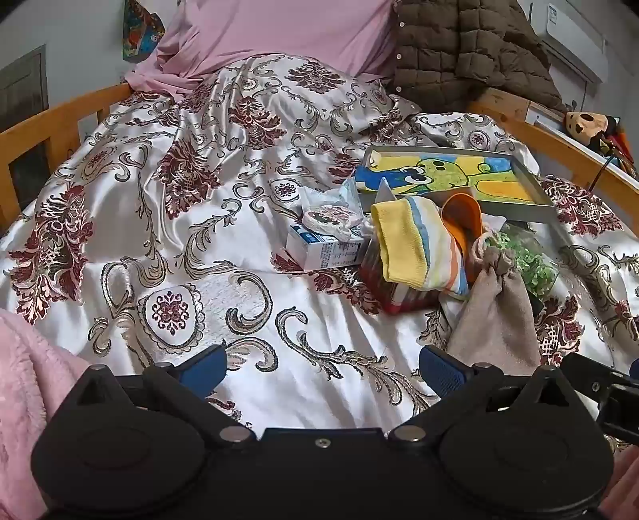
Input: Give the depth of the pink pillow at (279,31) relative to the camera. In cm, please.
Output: 86.4 cm
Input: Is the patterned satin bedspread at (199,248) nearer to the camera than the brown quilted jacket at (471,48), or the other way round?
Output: The patterned satin bedspread
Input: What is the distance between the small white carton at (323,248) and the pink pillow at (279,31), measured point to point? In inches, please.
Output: 41.9 in
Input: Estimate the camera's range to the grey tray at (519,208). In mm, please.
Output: 416 mm
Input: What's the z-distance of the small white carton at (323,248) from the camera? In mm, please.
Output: 348 mm
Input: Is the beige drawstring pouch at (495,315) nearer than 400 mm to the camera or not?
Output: Yes
